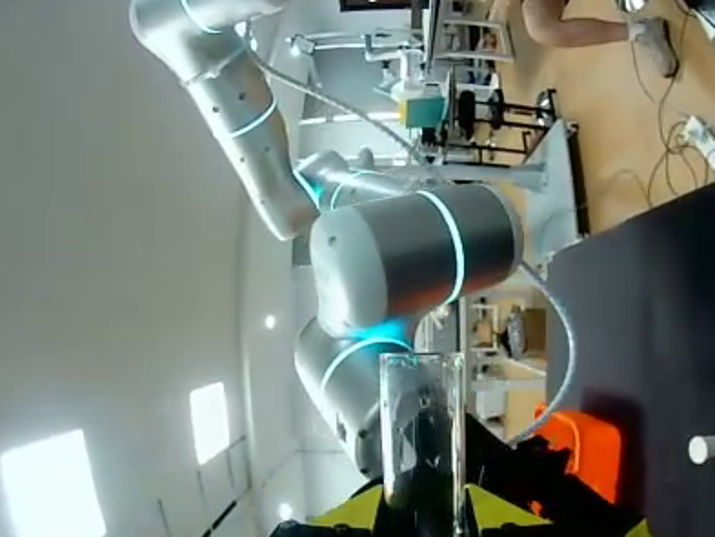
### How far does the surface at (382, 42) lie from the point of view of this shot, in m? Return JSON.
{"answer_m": 4.42}

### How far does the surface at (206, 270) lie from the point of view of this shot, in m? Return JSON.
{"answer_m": 3.23}

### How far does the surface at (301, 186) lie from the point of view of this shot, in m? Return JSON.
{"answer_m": 0.64}

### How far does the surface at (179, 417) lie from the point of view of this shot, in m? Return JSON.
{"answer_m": 2.51}

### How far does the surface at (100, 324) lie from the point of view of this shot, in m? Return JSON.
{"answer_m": 1.83}

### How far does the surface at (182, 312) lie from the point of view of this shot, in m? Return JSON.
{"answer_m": 2.80}

